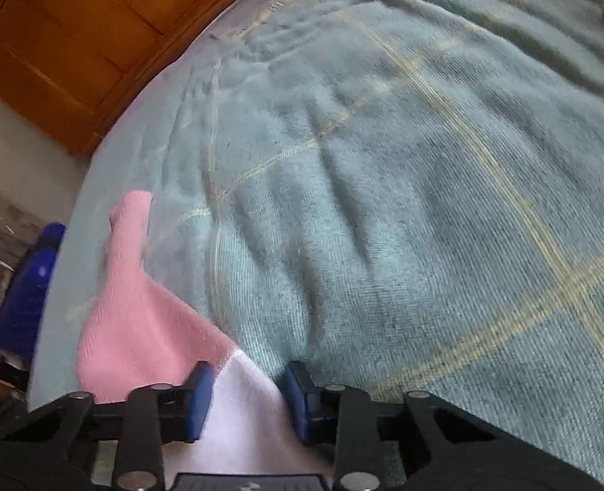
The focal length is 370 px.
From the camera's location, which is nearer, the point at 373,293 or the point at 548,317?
the point at 548,317

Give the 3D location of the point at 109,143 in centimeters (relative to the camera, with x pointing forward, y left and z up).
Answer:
(65.1, 36.7, 20.9)

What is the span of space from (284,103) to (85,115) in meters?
0.745

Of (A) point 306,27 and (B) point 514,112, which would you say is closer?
(B) point 514,112

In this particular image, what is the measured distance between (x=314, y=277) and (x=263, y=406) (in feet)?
0.193

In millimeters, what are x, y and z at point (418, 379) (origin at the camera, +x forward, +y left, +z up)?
(112, -38, -41)

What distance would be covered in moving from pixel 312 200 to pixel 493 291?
0.103 metres

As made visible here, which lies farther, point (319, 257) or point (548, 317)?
point (319, 257)

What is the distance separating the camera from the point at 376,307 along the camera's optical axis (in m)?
0.136

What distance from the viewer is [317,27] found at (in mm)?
324

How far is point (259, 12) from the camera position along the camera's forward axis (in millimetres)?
504

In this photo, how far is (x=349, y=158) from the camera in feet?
0.628

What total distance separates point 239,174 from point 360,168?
0.306 feet

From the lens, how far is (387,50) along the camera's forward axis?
0.742 feet

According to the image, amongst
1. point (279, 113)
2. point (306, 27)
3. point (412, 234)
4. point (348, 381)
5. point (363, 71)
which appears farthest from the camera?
point (306, 27)

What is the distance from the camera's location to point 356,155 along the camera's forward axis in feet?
0.623

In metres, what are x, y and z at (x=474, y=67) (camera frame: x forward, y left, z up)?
(0.172, -0.095, 0.096)

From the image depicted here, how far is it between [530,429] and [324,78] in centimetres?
24.5

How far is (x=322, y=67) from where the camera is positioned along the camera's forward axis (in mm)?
266

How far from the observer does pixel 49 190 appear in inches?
36.51

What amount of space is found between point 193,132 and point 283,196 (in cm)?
18.4

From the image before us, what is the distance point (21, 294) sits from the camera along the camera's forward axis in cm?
65.7

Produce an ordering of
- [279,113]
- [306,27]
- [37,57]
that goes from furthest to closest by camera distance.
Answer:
[37,57], [306,27], [279,113]
